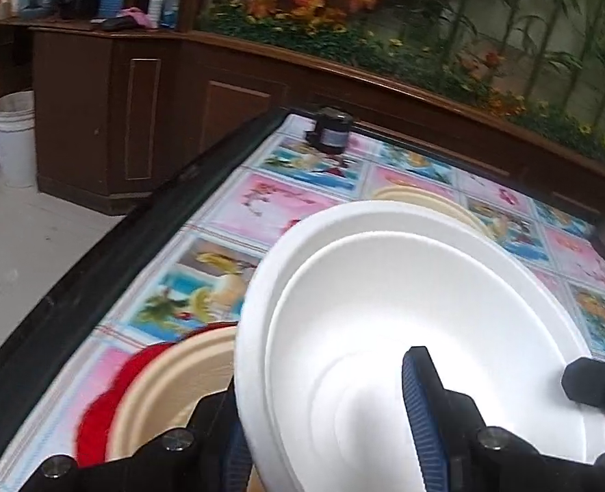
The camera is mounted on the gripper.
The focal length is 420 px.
the beige plate located at column 176, row 403 depth from viewpoint ... 175 millimeters.
farther of the white foam plate located at column 374, row 369 and pixel column 392, row 8 ... Pixel column 392, row 8.
straight-line distance pixel column 295, row 183 to pixel column 392, row 8 ... 1007 millimeters.
